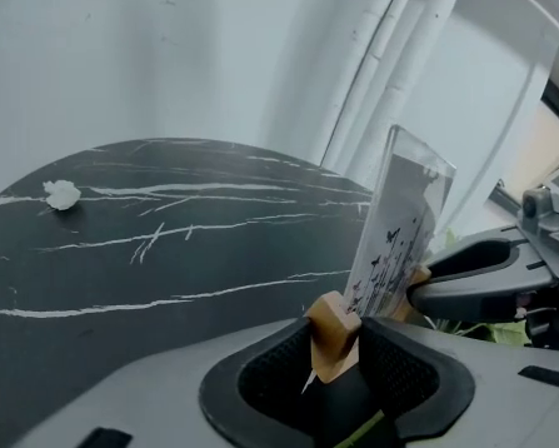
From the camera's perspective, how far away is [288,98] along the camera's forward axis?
0.771m

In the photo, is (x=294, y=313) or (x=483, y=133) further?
(x=483, y=133)

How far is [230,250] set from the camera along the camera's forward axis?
0.182 metres

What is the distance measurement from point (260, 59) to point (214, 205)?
63.0cm

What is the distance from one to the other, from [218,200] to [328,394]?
23.0cm

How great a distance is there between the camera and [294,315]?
14.0 centimetres

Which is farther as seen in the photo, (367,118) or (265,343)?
(367,118)

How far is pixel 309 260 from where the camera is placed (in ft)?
0.632

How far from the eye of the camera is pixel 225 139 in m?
0.641

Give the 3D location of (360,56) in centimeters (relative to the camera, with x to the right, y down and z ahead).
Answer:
(22.4, -54.1, 44.9)

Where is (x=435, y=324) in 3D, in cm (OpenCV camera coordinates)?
(15.6, 10.8, 13.8)

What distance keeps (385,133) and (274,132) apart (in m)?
0.522

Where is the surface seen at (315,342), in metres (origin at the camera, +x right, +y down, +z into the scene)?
(0.019, 0.071, 0.101)

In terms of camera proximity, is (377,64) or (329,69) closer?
(377,64)

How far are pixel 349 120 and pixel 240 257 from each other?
0.606 m

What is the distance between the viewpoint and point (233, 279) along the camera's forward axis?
158 millimetres

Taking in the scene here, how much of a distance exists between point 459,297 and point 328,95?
26.32 inches

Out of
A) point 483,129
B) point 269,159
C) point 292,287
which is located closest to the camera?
point 292,287

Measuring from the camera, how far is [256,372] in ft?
0.210

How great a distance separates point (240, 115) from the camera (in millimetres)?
642

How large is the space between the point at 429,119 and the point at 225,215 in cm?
86.4

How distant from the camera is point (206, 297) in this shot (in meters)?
0.140

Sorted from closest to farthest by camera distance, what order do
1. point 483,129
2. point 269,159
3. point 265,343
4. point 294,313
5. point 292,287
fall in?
1. point 265,343
2. point 294,313
3. point 292,287
4. point 269,159
5. point 483,129
